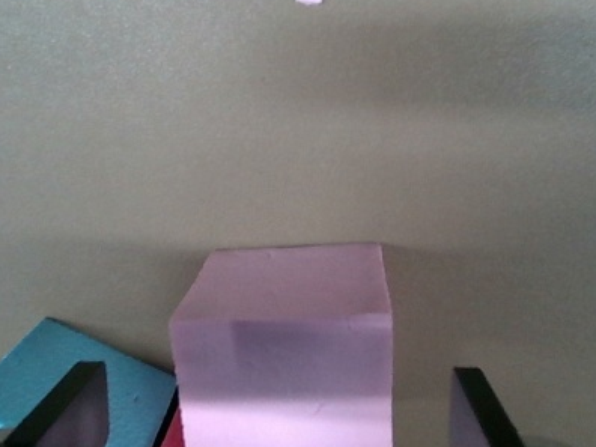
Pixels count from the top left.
Question: Using only one horizontal arrow key, which one, right or left, walks a crosshair from the pink block @ x=279, y=328 onto the light blue block @ x=29, y=372?
a. left
b. right
Answer: a

Question: Which side of the light blue block @ x=29, y=372, right or left, should a spoon go if it must sit between the light blue block @ x=29, y=372 and the pink block @ x=279, y=328 in the picture?
a. right
b. left
Answer: a

